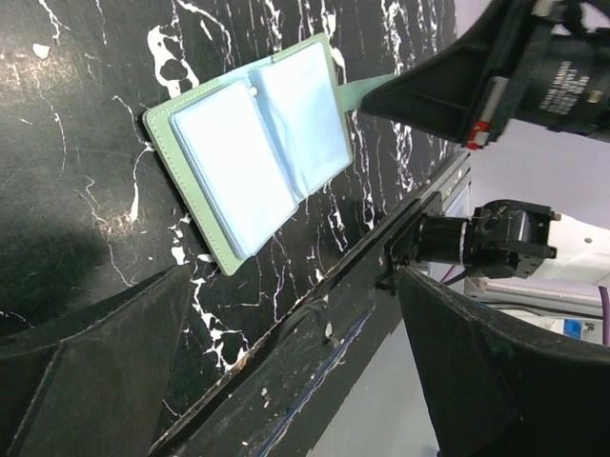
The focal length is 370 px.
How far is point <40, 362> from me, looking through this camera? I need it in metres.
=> ~0.063 m.
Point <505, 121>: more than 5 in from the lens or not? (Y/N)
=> Y.
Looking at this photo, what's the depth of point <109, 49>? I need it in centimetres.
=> ~16.9 cm.
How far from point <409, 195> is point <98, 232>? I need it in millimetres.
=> ~390 mm.
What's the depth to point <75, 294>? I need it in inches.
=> ~6.5 in.
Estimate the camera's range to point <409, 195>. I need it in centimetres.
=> ~47.8 cm.
